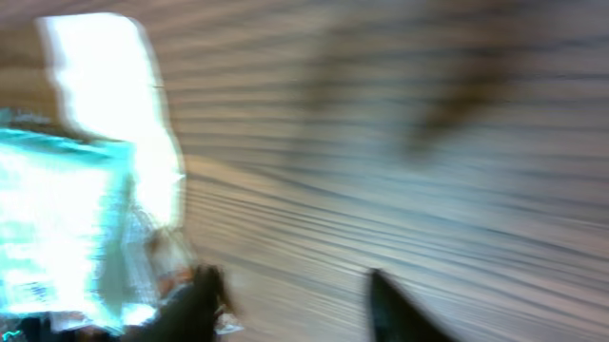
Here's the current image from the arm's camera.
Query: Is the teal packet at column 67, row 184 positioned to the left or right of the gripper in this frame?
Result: Left.
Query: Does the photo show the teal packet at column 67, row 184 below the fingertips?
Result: No.
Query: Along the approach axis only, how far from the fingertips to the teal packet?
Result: 0.05 m.
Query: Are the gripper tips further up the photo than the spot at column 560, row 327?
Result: Yes.
